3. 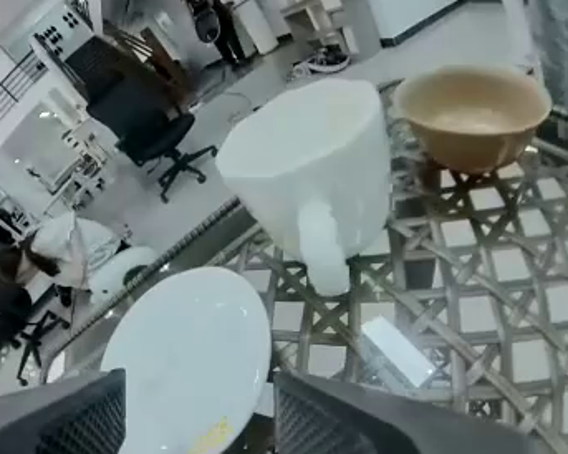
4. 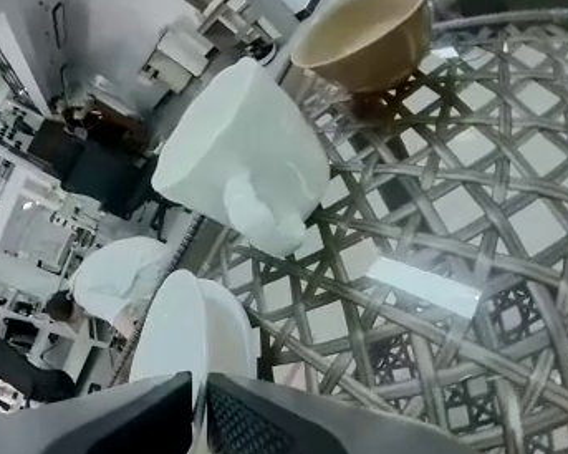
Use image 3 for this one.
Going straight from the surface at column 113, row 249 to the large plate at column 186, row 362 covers 137 centimeters.
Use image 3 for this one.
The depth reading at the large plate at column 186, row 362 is 16 centimeters.
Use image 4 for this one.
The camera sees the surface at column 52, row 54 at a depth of 283 centimeters.
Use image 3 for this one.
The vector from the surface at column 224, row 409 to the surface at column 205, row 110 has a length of 285 centimeters.
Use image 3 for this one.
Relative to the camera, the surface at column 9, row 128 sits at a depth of 409 centimeters.
